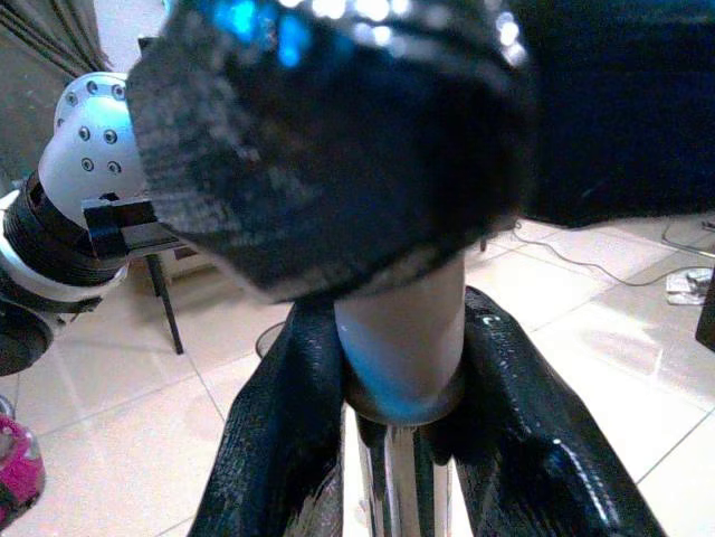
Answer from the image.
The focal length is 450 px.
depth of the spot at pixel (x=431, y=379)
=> 3 in
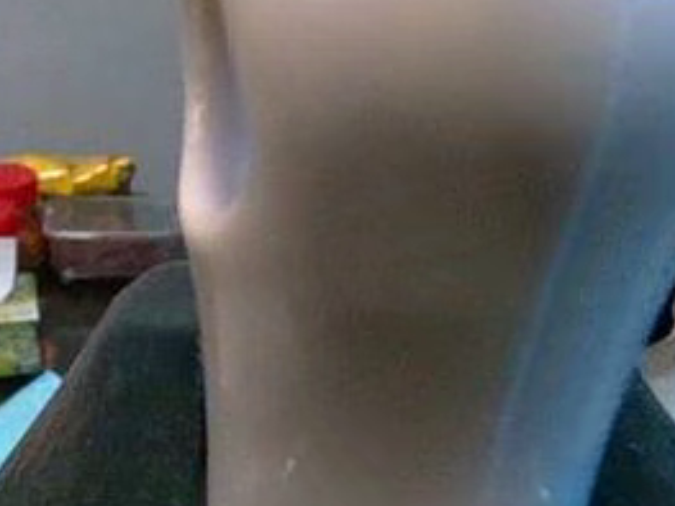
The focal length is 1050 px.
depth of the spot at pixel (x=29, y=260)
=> 44 in
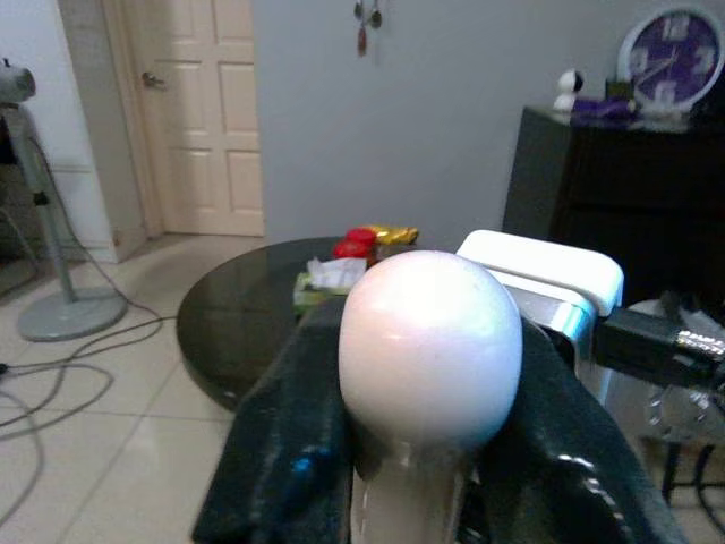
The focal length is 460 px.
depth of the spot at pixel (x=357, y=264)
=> 43 in
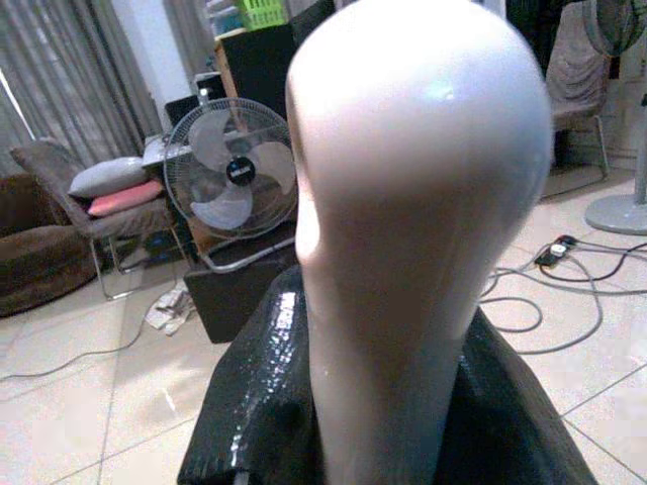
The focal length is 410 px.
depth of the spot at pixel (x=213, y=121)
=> 50 in
